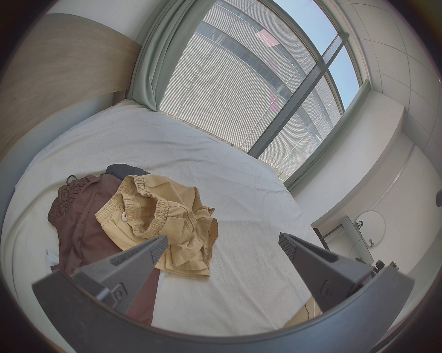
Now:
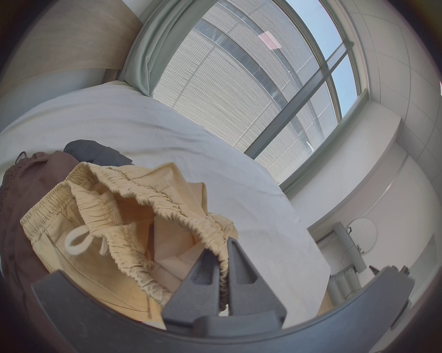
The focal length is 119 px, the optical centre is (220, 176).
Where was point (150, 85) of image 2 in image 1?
[156, 101]
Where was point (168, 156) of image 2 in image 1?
[177, 167]
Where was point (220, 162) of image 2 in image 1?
[220, 166]
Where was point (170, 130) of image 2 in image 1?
[177, 143]
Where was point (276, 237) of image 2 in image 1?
[268, 228]
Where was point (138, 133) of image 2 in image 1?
[152, 151]
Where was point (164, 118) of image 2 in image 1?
[171, 132]
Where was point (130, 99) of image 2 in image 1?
[141, 118]
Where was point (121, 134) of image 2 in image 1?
[140, 153]
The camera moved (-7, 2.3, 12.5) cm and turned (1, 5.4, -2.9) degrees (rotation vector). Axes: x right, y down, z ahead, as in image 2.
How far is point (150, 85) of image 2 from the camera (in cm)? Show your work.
Match in image 1: (156, 101)
Lens distortion: too large to triangulate
Depth by eye ~ 69.8 cm
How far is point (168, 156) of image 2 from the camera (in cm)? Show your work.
Match in image 1: (177, 167)
Lens distortion: small
Without the rotation = (177, 167) rotated by (-1, -5.4, 2.9) degrees = (164, 166)
Parallax in y = 166 - 156 = 10 px
Pixels from centre = 166 - 176 = -10 px
Depth = (focal length * move down - pixels from centre * move ahead) / parallax = (119 * 2.3 - (-10) * 12.5) / 10 = (273.7 - (-125)) / 10 = 398.7 / 10 = 39.9 cm
